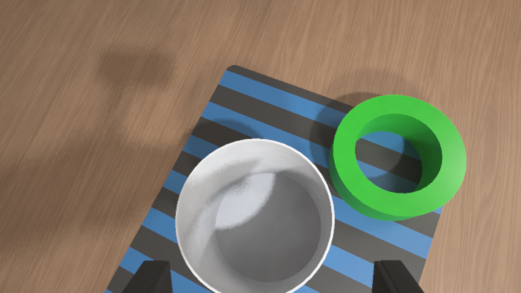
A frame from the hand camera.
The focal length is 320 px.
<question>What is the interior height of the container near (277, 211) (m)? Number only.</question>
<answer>0.106</answer>
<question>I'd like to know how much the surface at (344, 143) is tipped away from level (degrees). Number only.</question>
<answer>0</answer>
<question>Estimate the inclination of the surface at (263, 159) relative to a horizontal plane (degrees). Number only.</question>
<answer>90</answer>
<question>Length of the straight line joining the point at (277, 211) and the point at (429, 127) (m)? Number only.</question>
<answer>0.165</answer>
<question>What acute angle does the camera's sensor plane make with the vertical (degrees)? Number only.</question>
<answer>71</answer>
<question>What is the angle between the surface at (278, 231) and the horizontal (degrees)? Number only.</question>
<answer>0</answer>
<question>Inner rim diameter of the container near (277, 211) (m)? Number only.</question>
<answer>0.109</answer>
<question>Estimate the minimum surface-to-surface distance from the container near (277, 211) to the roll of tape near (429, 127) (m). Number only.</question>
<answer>0.025</answer>
